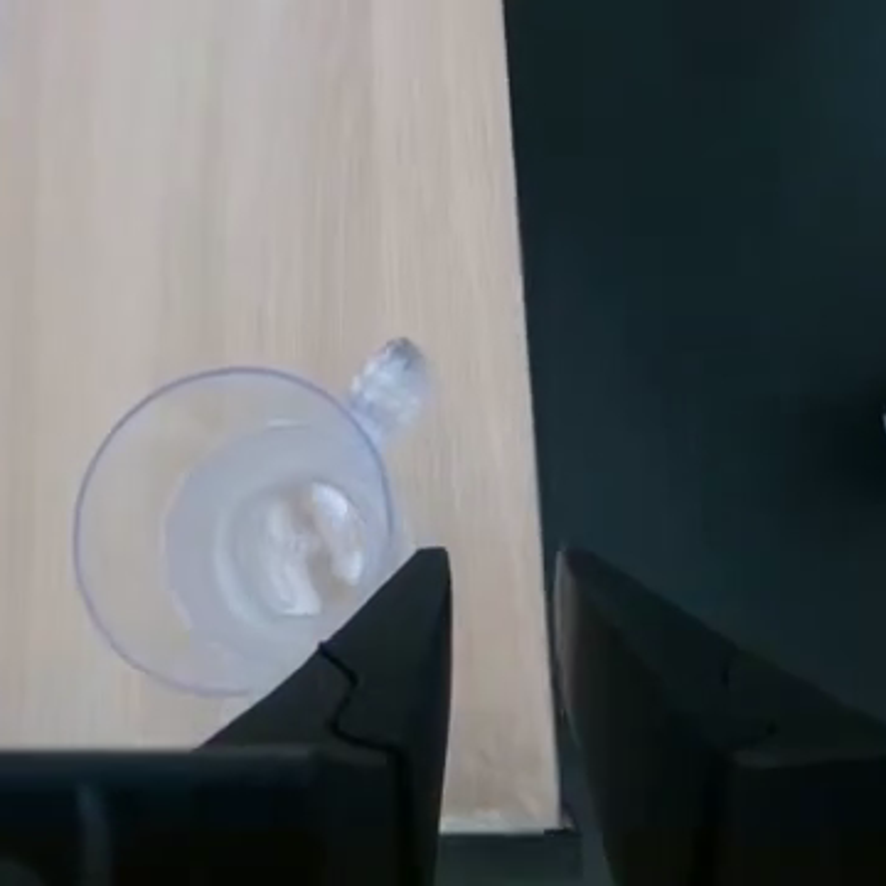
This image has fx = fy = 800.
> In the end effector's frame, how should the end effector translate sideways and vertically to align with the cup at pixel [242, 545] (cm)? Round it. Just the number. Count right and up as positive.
-7, -6
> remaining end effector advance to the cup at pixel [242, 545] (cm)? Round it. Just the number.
13
